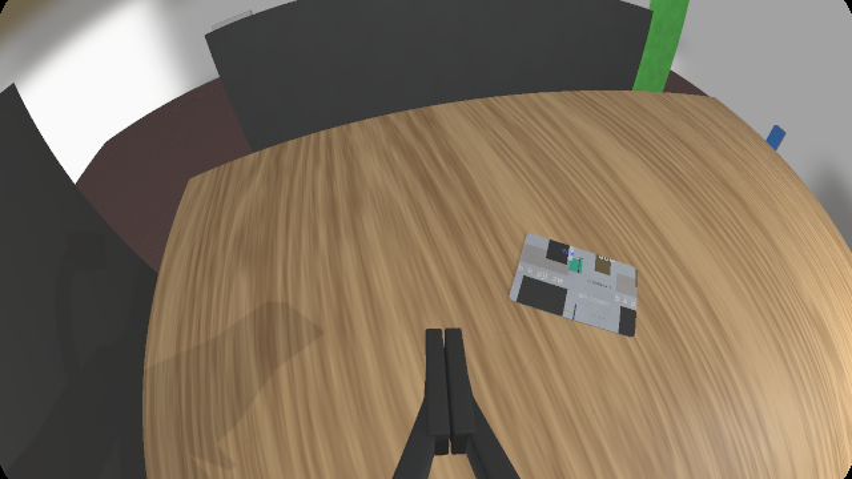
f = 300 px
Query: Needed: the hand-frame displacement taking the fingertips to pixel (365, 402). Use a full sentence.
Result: The arm brings its fingertips to pixel (365, 402) by translating the gripper 0.038 m left, 0.054 m down and 0.006 m forward.
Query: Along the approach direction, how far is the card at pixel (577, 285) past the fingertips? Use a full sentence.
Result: The approach depth from the fingertips to the card at pixel (577, 285) is about 0.060 m.
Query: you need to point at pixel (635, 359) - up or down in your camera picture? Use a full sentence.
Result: In this camera frame, the fingers aim at pixel (635, 359) once they move down.
